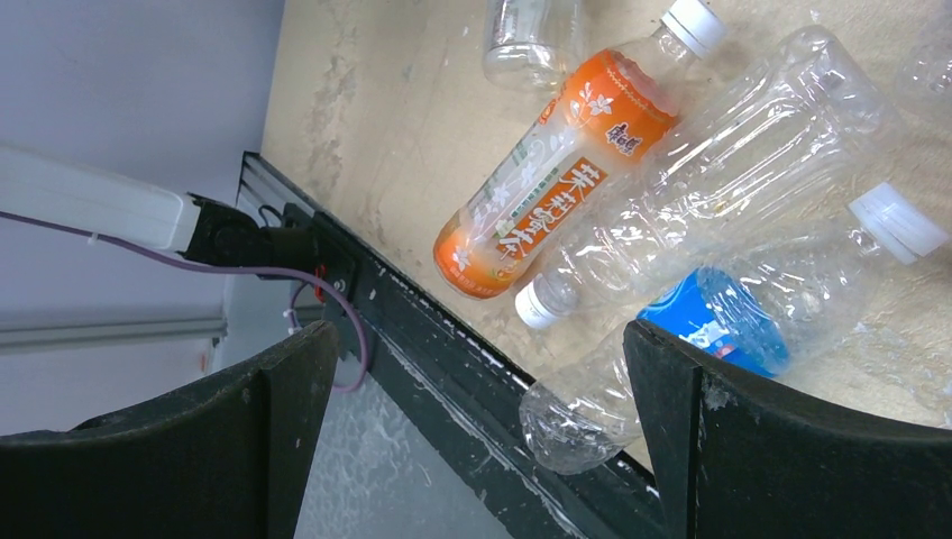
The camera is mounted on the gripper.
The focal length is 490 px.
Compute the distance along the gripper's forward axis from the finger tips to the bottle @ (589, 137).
13.7 centimetres.
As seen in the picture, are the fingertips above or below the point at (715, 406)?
Above.
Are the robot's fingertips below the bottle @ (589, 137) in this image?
Yes.
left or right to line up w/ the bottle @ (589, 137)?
Right.
